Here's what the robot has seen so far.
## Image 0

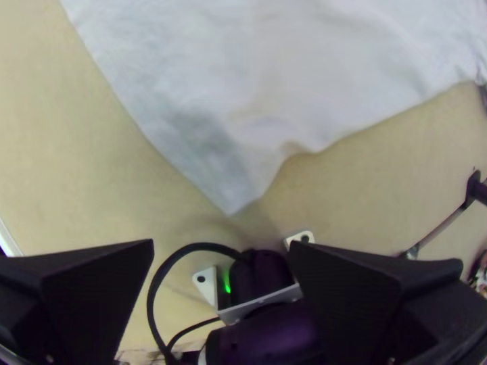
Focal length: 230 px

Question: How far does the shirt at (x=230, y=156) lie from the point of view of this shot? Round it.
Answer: Roughly 17cm from the viewpoint.

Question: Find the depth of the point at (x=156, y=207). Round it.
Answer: Looks like 17cm.

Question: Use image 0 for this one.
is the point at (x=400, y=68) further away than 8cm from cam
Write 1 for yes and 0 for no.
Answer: 1

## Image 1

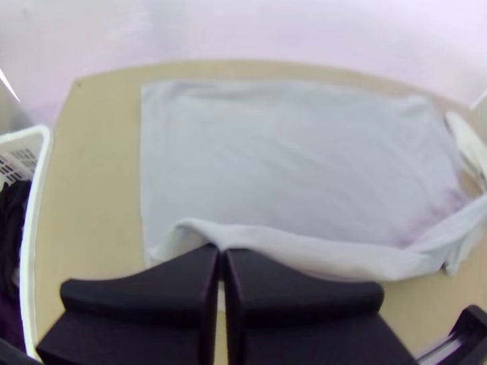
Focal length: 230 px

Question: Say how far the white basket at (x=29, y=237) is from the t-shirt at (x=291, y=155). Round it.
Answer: Somewhere around 40cm.

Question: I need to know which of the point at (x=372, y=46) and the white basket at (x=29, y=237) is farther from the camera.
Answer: I'd go with the point at (x=372, y=46).

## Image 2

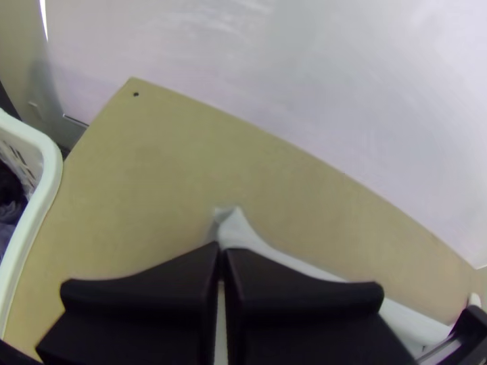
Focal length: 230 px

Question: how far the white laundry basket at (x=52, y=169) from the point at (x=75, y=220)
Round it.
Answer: Just about 5cm.

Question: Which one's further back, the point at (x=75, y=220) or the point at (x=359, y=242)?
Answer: The farther one is the point at (x=359, y=242).

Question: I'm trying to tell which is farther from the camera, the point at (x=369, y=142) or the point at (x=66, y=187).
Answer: I think the point at (x=369, y=142).

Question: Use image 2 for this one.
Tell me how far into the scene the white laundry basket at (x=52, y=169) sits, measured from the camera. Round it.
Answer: Depth: 16cm.

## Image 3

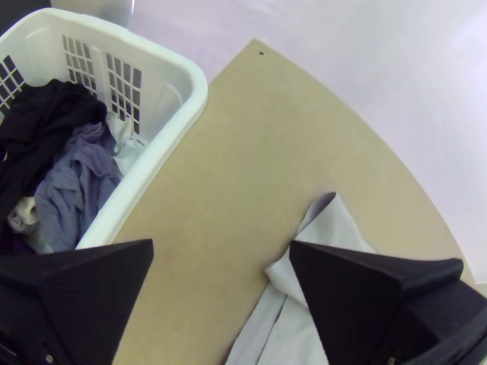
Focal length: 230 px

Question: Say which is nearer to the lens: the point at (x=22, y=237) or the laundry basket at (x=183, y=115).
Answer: the laundry basket at (x=183, y=115)

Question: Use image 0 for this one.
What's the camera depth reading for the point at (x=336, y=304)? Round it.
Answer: Depth: 7cm.

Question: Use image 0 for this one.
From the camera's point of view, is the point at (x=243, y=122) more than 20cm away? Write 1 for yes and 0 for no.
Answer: 0

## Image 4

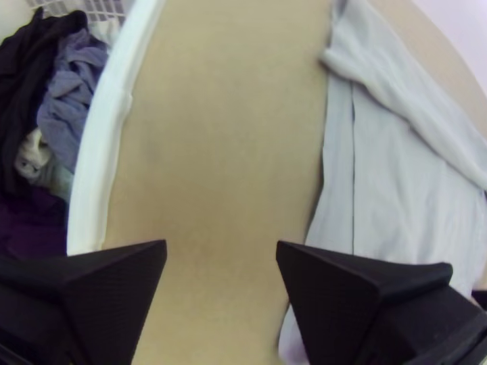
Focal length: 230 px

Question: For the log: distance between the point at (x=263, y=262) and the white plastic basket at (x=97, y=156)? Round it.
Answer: roughly 13cm

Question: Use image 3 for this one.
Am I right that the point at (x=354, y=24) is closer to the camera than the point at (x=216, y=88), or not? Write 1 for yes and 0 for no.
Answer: 0

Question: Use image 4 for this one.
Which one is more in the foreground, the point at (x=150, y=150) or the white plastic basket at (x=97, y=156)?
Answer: Should be the white plastic basket at (x=97, y=156).

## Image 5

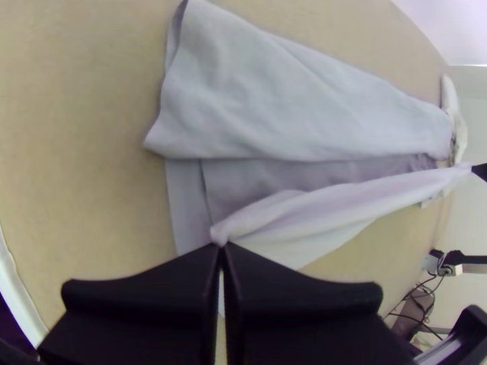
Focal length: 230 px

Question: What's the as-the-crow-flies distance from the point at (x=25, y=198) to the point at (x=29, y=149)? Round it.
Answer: They're about 4cm apart.

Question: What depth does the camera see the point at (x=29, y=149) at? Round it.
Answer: Approximately 11cm.

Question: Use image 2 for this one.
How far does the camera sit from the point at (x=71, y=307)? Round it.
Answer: About 3cm.

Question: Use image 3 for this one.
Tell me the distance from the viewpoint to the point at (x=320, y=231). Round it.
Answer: 25cm.

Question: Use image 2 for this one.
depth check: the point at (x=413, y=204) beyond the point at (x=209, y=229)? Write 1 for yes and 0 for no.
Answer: 1

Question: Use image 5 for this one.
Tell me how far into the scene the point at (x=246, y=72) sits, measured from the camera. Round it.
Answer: That's 16cm.

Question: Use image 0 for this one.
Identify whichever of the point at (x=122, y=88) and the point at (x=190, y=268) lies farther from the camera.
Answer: It would be the point at (x=190, y=268).

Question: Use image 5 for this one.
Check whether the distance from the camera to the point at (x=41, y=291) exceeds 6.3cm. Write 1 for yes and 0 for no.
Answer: 1

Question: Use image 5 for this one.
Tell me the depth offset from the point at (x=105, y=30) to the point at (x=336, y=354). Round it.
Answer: Close to -9cm.

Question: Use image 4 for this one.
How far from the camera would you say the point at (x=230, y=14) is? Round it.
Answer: The point at (x=230, y=14) sits about 16cm away.

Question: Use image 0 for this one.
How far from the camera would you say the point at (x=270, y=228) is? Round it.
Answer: I'd say 19cm.

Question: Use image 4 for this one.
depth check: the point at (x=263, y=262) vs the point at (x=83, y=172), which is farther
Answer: The more distant is the point at (x=263, y=262).

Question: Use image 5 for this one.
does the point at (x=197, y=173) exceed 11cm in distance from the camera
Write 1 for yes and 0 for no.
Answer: 1

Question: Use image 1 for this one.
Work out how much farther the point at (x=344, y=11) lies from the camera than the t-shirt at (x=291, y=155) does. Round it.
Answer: 7cm farther.

